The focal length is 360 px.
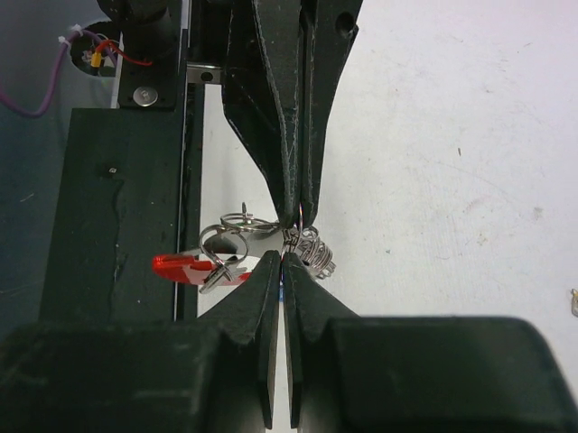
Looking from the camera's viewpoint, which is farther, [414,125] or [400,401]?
[414,125]

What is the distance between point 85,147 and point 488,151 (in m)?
0.529

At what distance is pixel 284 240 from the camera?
164mm

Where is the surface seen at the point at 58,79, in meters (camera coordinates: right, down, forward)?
(-0.293, -0.173, 0.449)

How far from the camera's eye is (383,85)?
510 mm

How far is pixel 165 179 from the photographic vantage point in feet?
1.390

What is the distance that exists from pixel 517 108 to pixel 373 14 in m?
0.263

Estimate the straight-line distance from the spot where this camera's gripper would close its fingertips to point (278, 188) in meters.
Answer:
0.031

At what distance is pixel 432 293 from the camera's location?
0.417m

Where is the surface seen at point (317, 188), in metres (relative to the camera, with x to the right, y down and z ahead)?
(0.013, -0.011, 0.148)

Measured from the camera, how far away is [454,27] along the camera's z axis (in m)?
0.567

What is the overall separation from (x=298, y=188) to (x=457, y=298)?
35.4 cm

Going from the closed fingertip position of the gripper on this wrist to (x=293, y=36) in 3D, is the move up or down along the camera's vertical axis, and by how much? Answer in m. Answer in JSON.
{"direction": "up", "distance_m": 0.086}

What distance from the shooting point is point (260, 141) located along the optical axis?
17.0 cm

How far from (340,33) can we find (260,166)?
0.213ft

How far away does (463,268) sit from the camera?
0.432 m

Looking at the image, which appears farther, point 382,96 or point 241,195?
point 382,96

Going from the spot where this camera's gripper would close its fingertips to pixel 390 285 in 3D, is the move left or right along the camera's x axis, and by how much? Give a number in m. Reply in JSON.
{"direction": "right", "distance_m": 0.123}

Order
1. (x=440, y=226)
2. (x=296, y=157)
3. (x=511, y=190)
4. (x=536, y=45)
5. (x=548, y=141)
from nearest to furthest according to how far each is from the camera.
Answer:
(x=296, y=157) < (x=440, y=226) < (x=511, y=190) < (x=548, y=141) < (x=536, y=45)

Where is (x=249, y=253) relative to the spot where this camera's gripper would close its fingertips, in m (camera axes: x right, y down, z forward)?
(-0.015, -0.001, 0.021)

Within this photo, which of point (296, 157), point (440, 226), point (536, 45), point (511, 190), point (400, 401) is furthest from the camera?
point (536, 45)

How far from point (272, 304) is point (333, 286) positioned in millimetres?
317

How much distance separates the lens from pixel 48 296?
0.365m

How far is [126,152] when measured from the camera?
0.428 m

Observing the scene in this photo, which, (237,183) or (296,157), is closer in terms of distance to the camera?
(296,157)

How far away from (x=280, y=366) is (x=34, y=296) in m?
0.265

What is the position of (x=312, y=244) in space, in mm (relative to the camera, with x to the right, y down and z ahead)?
(12, 15, 177)
